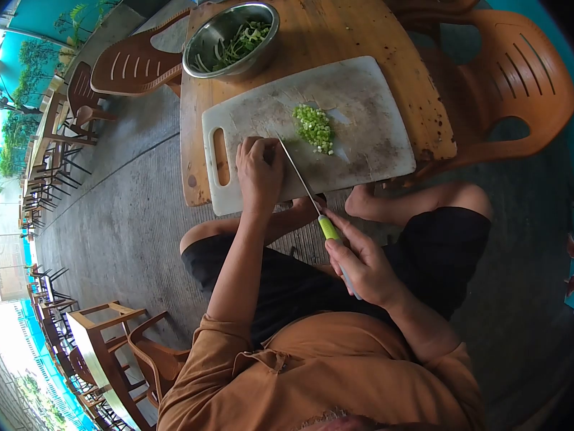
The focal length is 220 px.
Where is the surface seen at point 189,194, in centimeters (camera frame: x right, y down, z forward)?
(-22.0, -4.7, 46.7)

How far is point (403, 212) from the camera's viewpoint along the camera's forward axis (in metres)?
0.498

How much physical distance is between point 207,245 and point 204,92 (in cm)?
38.5

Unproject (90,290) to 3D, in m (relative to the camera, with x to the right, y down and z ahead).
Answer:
(-2.379, 0.930, 1.762)

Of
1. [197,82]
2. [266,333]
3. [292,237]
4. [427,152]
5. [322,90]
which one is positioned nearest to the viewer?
[427,152]

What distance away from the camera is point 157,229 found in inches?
50.06

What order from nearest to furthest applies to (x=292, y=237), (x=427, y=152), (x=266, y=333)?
1. (x=427, y=152)
2. (x=266, y=333)
3. (x=292, y=237)

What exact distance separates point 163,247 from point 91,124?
5.835 ft

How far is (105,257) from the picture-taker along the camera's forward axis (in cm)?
153.3

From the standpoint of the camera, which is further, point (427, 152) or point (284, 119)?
point (284, 119)

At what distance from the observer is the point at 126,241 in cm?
138.4

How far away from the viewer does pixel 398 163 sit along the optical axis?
0.329 m

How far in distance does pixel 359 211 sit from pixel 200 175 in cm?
47.5

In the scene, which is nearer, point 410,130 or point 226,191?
point 410,130

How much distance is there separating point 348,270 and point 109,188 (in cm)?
203.3

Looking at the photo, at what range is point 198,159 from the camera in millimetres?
460

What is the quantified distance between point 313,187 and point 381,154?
0.131m

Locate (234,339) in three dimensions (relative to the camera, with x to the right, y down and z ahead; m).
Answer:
(-0.086, 0.207, 0.318)

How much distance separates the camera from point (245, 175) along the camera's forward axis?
352mm

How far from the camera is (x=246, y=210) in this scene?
0.363 metres

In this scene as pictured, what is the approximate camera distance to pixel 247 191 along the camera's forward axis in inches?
14.11

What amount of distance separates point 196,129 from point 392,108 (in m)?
0.425

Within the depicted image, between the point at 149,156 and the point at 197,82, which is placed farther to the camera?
the point at 149,156
